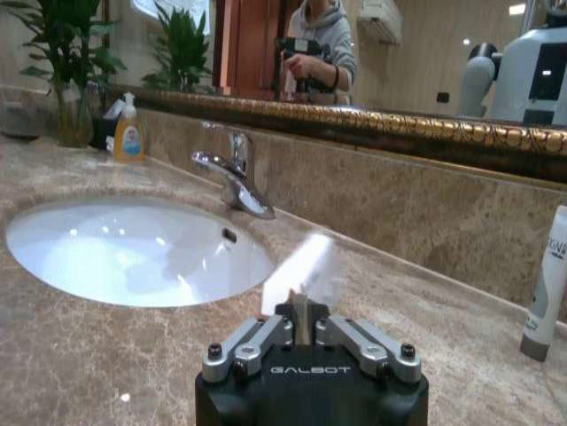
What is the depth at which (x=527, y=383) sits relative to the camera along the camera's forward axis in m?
0.25

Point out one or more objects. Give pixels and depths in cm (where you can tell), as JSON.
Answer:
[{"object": "chrome faucet", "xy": [232, 181], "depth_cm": 56.5}, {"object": "flat white bar", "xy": [301, 275]}]

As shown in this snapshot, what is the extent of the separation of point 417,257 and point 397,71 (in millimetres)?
2733

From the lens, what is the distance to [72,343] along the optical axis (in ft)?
0.70

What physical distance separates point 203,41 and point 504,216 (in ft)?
3.85

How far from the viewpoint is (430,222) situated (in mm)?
453

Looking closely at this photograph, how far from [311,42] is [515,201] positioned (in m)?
1.36

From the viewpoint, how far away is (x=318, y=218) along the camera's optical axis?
586 mm

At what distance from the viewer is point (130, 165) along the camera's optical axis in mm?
846

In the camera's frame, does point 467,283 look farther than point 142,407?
Yes

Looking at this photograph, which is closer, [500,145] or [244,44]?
[500,145]

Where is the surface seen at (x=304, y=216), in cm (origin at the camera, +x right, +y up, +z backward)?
(4.1, 0.3, -60.9)

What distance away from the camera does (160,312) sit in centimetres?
26.2

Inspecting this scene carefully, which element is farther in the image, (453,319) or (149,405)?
(453,319)

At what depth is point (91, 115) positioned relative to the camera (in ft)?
3.34

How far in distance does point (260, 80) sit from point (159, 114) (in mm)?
1523

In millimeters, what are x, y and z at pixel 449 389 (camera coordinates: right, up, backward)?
(134, -103, -232)

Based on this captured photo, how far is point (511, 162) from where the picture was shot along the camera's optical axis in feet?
1.25
